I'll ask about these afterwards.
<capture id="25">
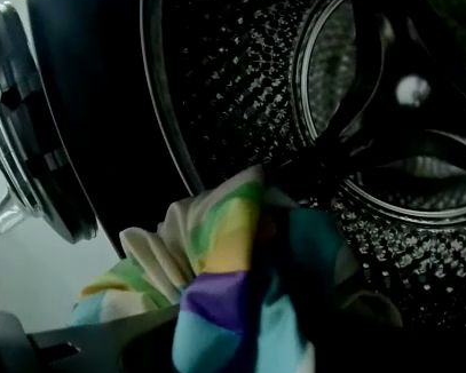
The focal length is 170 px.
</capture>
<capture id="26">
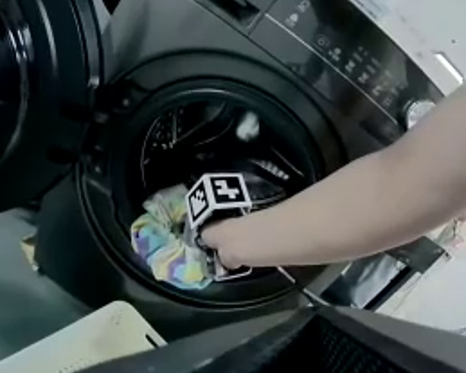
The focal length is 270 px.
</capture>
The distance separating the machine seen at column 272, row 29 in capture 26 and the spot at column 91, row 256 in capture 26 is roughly 56.8 centimeters.
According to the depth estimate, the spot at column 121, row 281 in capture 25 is 11.2 centimeters from the camera.
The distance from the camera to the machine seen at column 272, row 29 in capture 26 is 34.4 centimeters.
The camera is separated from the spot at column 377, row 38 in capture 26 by 32.0 centimeters.
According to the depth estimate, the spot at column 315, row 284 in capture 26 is 52.4 centimeters from the camera.
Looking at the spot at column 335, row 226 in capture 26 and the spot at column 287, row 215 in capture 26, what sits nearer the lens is the spot at column 335, row 226 in capture 26.
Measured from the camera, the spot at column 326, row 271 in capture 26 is 50.8 centimeters away.
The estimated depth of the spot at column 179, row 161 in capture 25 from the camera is 17.1 centimeters.
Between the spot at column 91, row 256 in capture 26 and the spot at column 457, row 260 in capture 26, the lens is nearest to the spot at column 91, row 256 in capture 26.
